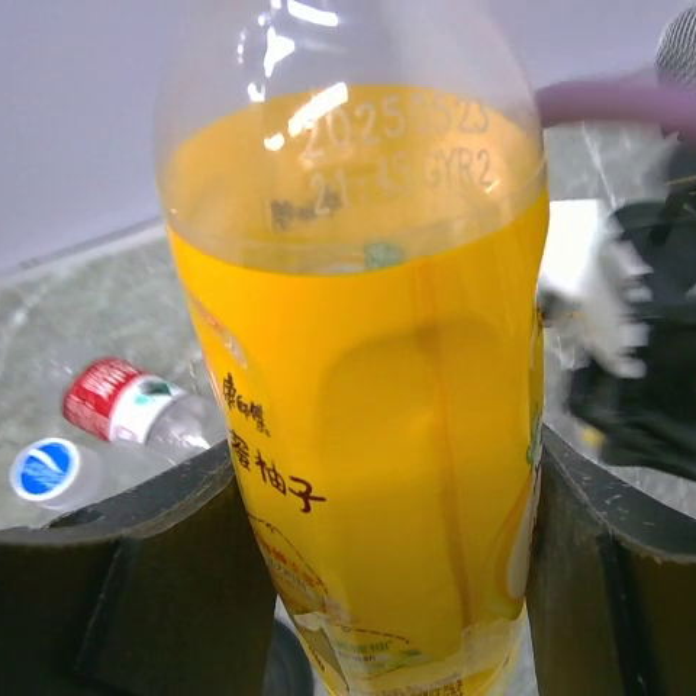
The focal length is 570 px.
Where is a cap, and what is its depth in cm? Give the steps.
Position in the image: (54, 474)
Edges: (44, 506), (70, 441)
Span in pixels = sqrt((70 - 44)^2 + (506 - 441)^2) = 70 px
Physical span ≈ 3.0 cm
Distance from the camera = focal length * physical span / span in pixels = 570 * 3.0 / 70 = 24.4 cm
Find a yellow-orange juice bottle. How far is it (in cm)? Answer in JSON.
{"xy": [351, 177], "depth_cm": 5.5}
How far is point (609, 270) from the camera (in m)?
0.251
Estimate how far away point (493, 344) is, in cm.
7.0
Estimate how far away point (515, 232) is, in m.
0.065
